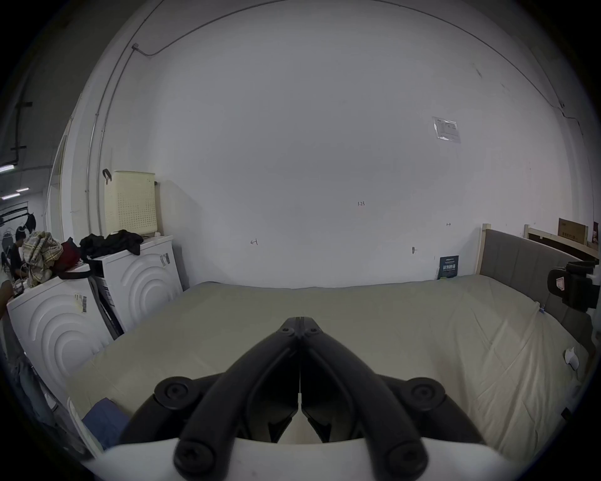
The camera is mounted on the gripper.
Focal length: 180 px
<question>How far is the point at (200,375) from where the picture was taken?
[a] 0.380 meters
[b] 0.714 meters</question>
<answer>[a] 0.380 meters</answer>
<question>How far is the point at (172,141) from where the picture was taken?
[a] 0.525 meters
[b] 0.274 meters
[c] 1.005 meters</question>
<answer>[c] 1.005 meters</answer>
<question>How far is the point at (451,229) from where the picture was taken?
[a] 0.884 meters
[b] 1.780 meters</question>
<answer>[a] 0.884 meters</answer>
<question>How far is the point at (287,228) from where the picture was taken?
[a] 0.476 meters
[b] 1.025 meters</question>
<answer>[b] 1.025 meters</answer>
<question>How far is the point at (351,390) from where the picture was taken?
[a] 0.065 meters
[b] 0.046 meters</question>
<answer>[b] 0.046 meters</answer>
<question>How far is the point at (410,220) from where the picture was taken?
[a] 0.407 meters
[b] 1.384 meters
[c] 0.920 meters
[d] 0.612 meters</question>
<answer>[c] 0.920 meters</answer>
